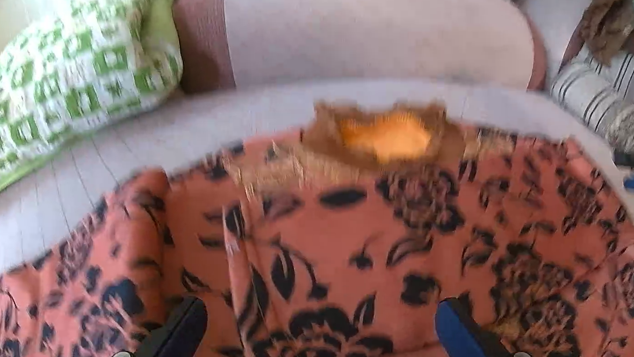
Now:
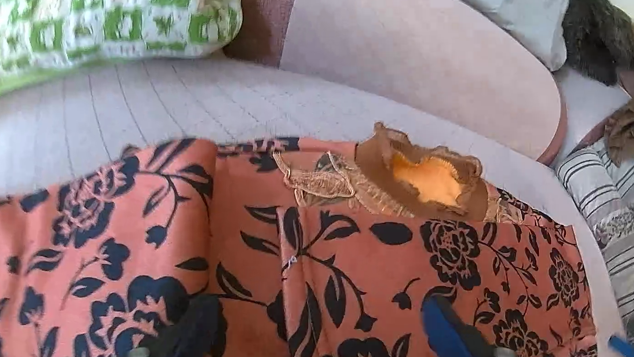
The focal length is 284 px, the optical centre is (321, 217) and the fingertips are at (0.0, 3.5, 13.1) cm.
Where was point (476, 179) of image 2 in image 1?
[443, 122]
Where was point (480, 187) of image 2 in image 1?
[450, 129]
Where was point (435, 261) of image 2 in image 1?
[399, 213]
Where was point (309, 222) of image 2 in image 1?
[251, 210]
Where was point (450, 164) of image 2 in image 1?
[412, 116]
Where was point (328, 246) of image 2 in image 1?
[272, 227]
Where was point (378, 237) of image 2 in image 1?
[326, 206]
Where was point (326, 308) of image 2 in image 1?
[274, 285]
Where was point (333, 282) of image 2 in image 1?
[280, 260]
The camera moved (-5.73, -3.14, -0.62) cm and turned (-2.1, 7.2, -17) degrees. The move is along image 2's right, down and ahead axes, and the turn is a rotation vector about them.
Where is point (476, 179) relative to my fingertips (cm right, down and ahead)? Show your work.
In image 1: (443, 122)
Lens distortion: too large to triangulate
Estimated depth ≈ 30.0 cm
Right of the camera ≈ 18.6 cm
Down from the camera ≈ -4.6 cm
Offset = (right, down, depth) - fingertips = (18.6, -4.6, 30.0) - (0.0, 3.5, 13.1) = (18.6, -8.1, 16.9) cm
If I closed now, would that point be between the fingertips? no
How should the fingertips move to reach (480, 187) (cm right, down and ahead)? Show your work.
In image 1: (450, 129)
Lens distortion: too large to triangulate
Estimated depth ≈ 29.7 cm
Right of the camera ≈ 18.8 cm
Down from the camera ≈ -3.6 cm
Offset = (right, down, depth) - fingertips = (18.8, -3.6, 29.7) - (0.0, 3.5, 13.1) = (18.8, -7.1, 16.6) cm
If I closed now, would that point be between the fingertips? no
